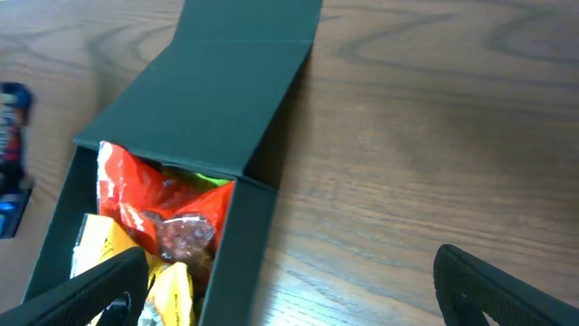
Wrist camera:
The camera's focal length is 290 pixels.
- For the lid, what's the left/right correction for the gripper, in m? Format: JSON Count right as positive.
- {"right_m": -0.095}
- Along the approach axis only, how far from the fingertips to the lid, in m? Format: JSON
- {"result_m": 0.198}
